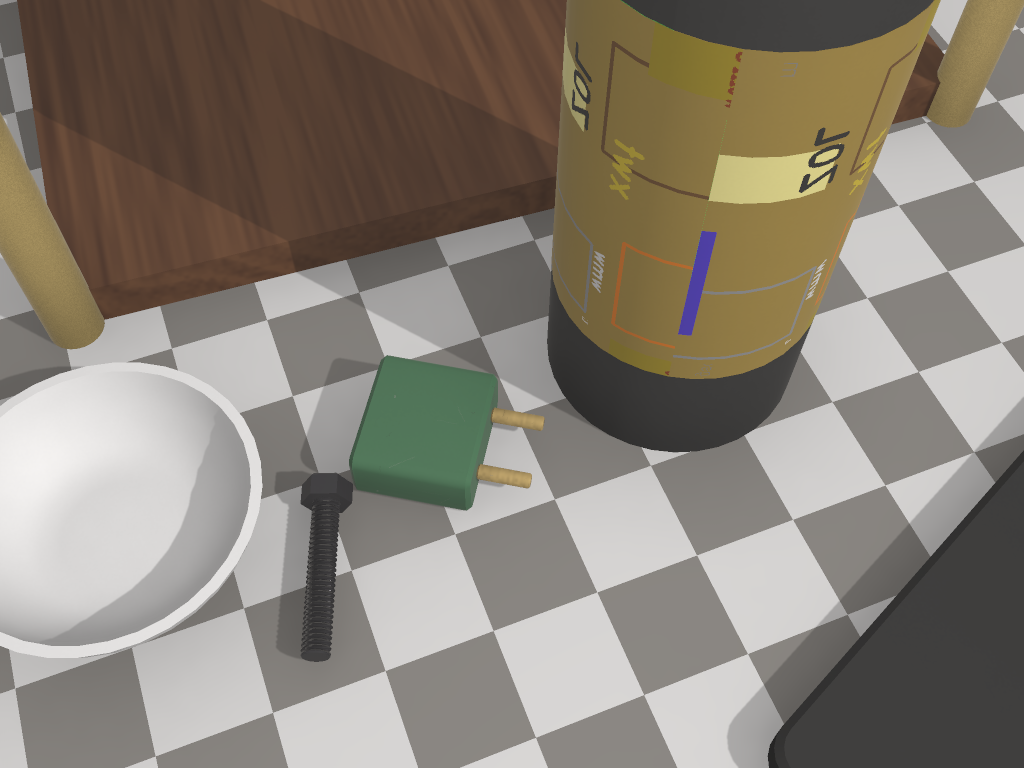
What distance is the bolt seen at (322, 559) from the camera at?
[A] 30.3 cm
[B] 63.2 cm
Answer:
A
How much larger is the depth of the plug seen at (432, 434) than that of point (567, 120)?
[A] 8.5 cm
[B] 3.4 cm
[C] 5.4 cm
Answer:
C
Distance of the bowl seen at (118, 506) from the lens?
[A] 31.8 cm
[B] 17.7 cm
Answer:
A
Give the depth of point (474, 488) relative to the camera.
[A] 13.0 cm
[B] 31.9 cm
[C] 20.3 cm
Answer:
B
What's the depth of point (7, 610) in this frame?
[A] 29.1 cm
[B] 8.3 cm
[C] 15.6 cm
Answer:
A
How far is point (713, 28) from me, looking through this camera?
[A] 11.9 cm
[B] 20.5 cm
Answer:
B
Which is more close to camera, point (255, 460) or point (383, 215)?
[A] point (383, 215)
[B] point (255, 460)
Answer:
B
